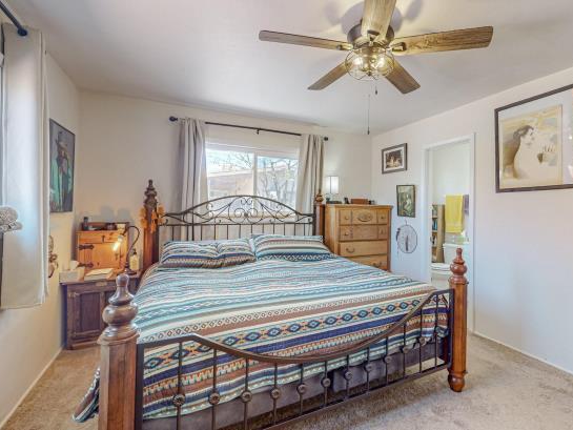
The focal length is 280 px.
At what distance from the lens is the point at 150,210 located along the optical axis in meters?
3.13

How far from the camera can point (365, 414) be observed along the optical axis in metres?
1.81

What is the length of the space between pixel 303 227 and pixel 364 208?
0.90m

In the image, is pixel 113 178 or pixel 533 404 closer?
pixel 533 404

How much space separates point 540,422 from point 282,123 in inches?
150

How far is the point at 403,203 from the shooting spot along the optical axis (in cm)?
413

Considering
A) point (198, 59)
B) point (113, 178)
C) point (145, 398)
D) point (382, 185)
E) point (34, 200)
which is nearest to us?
point (145, 398)

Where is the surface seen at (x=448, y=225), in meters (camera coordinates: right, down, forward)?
(3.10, 0.20, 5.33)

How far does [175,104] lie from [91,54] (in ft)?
3.71

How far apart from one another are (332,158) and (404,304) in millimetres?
2943

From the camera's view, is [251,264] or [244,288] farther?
[251,264]

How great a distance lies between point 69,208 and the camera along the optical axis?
2.73 m

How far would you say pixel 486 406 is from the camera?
191cm

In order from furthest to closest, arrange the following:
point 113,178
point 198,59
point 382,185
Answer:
point 382,185 → point 113,178 → point 198,59

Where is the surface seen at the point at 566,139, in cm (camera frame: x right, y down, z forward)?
(243, -66, 241)

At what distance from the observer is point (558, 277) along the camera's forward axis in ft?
8.10

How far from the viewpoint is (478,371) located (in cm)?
235

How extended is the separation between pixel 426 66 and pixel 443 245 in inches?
159

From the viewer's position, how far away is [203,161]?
3.42 meters

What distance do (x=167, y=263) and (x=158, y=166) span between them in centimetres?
135

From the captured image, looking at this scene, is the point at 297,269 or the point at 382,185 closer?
the point at 297,269

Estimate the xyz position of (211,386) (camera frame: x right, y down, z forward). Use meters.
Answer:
(-0.35, 0.80, 1.31)

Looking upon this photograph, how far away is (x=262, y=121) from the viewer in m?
3.86
